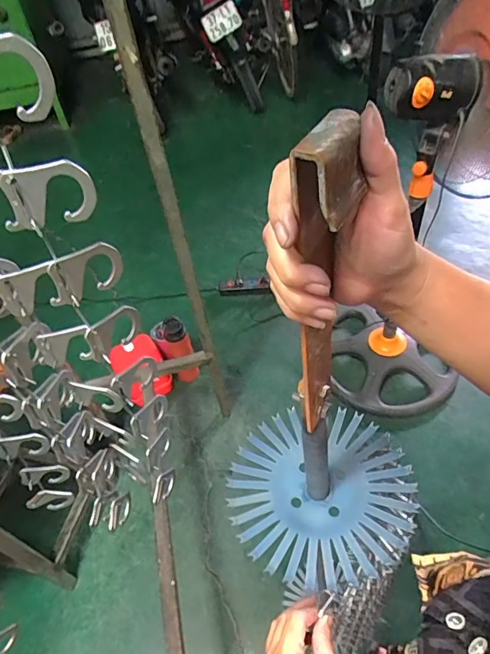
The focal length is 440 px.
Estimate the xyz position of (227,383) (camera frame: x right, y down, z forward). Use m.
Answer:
(-0.062, 0.197, 1.530)

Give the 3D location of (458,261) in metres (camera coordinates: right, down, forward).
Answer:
(0.971, -0.296, 1.999)

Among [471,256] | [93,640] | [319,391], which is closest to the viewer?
[319,391]

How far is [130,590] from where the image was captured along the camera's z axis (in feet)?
3.866

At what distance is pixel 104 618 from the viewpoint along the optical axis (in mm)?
1155

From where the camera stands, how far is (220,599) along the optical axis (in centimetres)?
115.4

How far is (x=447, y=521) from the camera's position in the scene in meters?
1.252

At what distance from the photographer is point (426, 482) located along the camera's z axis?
1.335 meters

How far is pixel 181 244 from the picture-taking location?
0.932 metres

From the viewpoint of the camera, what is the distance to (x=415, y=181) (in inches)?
42.22

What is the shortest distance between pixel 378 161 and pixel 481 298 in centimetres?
13.7

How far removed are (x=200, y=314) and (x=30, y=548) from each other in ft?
2.218

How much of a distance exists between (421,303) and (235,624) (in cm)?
115.3

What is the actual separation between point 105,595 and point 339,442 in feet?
3.285

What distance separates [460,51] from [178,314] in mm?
1340

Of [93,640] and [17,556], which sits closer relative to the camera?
[17,556]

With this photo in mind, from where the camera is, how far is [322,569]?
46.1 centimetres

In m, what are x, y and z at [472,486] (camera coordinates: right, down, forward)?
(0.681, 0.478, 1.317)

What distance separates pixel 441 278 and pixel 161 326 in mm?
1322

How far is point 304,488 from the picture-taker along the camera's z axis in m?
0.522

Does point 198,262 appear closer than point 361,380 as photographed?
No

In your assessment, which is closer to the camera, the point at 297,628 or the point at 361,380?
the point at 297,628

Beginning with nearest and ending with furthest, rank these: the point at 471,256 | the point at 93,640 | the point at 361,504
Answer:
the point at 361,504, the point at 93,640, the point at 471,256
